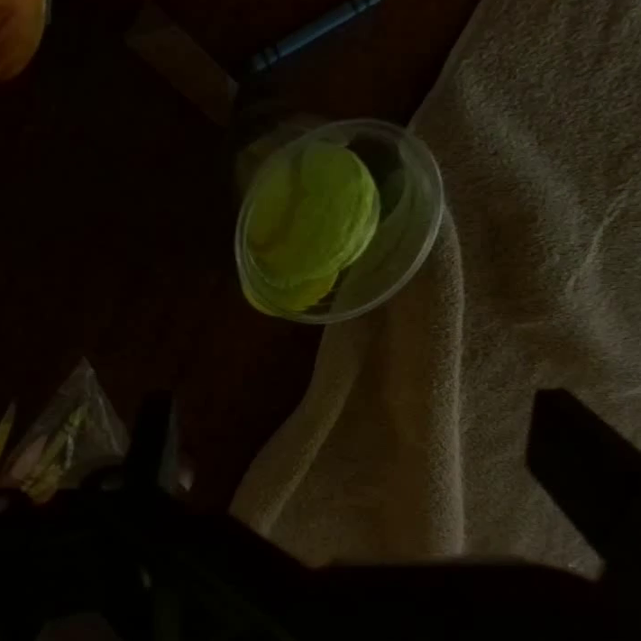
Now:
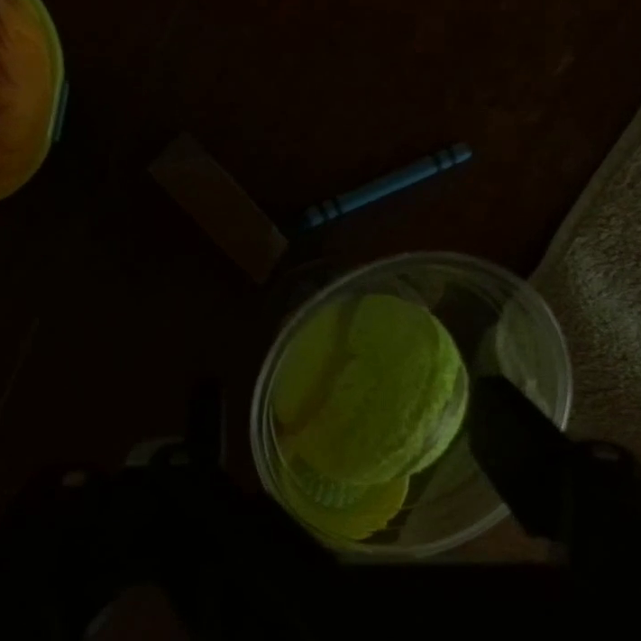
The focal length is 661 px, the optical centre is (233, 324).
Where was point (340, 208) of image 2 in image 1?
[278, 53]
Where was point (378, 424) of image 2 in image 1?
[323, 233]
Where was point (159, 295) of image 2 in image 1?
[139, 139]
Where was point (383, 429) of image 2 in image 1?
[326, 236]
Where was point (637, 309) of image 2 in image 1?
[508, 113]
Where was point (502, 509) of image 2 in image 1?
[404, 278]
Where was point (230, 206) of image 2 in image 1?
[194, 64]
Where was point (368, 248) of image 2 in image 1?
[302, 83]
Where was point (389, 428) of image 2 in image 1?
[330, 235]
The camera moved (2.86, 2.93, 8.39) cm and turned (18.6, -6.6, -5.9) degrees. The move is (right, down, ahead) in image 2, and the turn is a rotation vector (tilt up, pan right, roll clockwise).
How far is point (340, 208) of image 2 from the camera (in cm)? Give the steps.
Match in image 1: (278, 53)
Lens distortion: small
With the camera's turn undone = (278, 53) rotated by (-18.6, 6.6, 5.9) degrees = (365, 288)
Disparity in y = 288 − 208 = 80 px
Pixels from centre = 288 − 324 = -36 px
Depth = (focal length × move down − pixels from centre × move ahead) / disparity = (661 × 2.93 − (-36) × 8.39) / 80 = (1936.73 − (-302.04)) / 80 = 2238.77 / 80 = 28.0 cm
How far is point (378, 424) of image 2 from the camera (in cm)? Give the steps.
Match in image 1: (323, 233)
Lens distortion: small
With the camera's turn undone = (323, 233) rotated by (-18.6, 6.6, 5.9) degrees = (402, 464)
Disparity in y = 464 − 424 = 40 px
Pixels from centre = 464 − 324 = 140 px
Depth = (focal length × move down − pixels from centre × move ahead) / disparity = (661 × 2.93 − 140 × 8.39) / 40 = (1936.73 − 1174.6) / 40 = 762.13 / 40 = 19.1 cm
